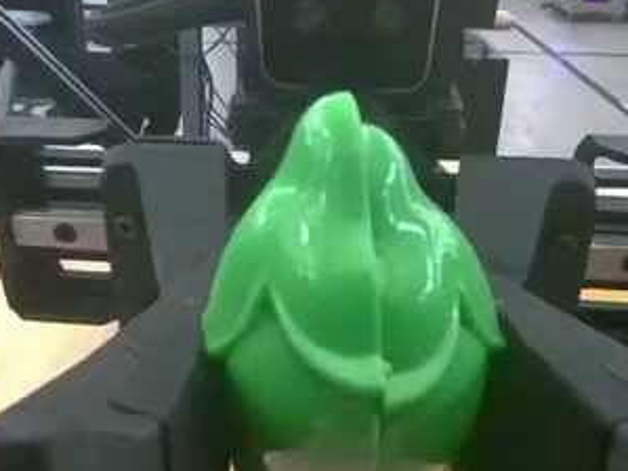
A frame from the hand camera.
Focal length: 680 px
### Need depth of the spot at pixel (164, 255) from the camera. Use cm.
About 14.1 centimetres.

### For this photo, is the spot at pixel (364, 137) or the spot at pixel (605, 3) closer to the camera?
The spot at pixel (364, 137).

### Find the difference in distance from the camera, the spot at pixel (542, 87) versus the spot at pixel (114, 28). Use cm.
About 339.3 centimetres.

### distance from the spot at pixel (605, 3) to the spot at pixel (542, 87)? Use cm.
About 152.1 centimetres.

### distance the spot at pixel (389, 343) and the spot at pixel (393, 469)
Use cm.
About 1.6 centimetres.

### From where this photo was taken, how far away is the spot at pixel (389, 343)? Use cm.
About 7.3 centimetres.

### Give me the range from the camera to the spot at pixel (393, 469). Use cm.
About 8.0 centimetres.

